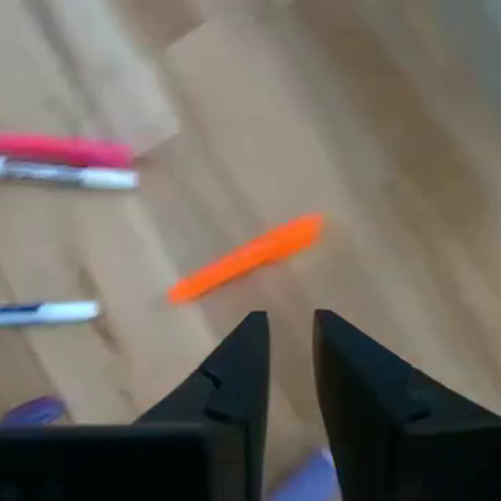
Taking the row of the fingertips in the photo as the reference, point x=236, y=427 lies below it.
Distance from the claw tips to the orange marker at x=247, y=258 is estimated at 12.8 centimeters.
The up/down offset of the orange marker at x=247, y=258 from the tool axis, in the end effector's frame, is 3.0 centimeters down.
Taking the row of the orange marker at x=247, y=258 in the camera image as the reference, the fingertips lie below it.
